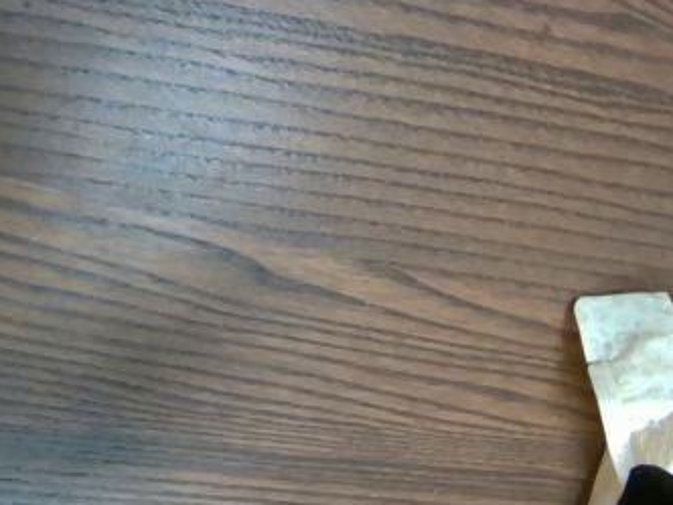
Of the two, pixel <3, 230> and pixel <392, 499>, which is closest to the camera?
Pixel <3, 230>
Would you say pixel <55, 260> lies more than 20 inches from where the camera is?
Nope
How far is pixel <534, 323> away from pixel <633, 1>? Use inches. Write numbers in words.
Five inches
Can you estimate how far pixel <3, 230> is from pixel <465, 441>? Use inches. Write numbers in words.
Seven inches
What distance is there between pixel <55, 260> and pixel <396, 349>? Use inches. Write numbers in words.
Five inches
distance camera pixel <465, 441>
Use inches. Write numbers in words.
Ten inches
